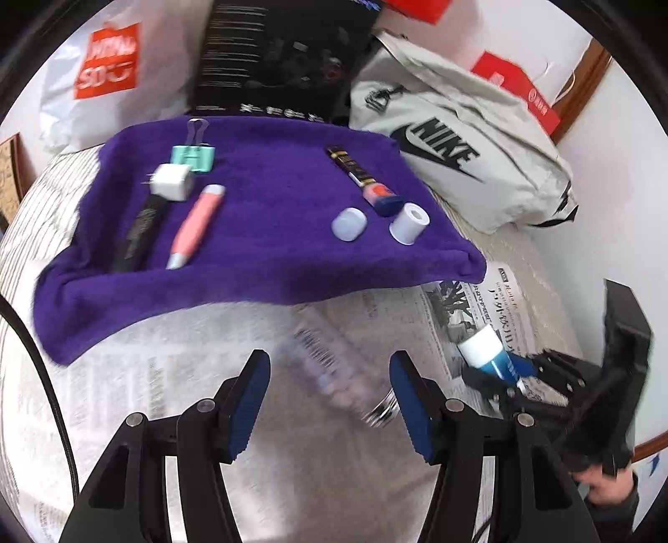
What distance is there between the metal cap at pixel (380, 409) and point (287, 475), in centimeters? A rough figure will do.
About 7 cm

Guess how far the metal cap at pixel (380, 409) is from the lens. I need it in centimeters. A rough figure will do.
About 13 cm

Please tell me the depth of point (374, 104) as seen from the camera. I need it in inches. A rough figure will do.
About 12 in

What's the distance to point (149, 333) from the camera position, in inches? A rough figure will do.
About 5 in

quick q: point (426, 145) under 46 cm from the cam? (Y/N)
Y

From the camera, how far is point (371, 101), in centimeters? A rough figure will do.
About 29 cm

